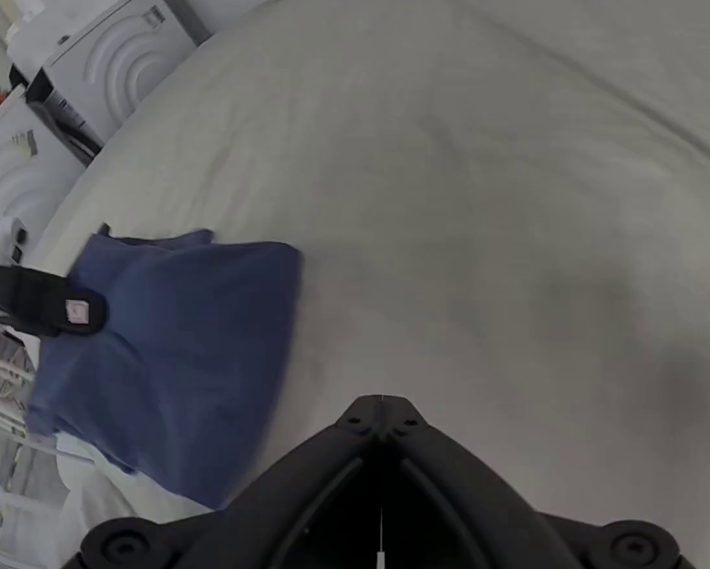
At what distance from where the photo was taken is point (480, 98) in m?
0.261

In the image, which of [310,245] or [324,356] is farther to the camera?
[310,245]

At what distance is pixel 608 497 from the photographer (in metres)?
0.116

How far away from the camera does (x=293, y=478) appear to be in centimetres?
6.7

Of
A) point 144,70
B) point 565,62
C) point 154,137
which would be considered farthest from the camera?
point 144,70

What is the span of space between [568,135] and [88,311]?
0.392m

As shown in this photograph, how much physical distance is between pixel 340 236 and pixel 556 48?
0.261m

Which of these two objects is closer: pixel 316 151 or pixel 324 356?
pixel 324 356

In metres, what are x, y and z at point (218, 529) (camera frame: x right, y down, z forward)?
(-0.023, 0.042, 0.052)

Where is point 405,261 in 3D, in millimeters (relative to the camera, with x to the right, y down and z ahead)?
(31, -14, 222)

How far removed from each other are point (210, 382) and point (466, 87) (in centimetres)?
30.0

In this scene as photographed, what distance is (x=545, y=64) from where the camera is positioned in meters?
0.247

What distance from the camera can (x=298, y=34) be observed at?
0.567 meters

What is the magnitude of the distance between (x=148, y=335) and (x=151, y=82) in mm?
1232

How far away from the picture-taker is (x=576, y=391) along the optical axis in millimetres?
145

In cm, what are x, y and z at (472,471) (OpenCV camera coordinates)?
(2.3, 3.8, 6.6)

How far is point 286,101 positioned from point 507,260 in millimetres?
349

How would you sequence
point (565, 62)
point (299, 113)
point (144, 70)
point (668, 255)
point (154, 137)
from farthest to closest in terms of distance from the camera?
point (144, 70) > point (154, 137) > point (299, 113) > point (565, 62) > point (668, 255)

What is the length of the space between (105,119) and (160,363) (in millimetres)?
1135

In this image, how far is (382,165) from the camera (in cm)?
27.2

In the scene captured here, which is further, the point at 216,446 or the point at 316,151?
the point at 316,151

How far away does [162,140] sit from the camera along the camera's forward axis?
1.864 ft

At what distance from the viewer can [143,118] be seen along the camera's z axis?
2.470 feet
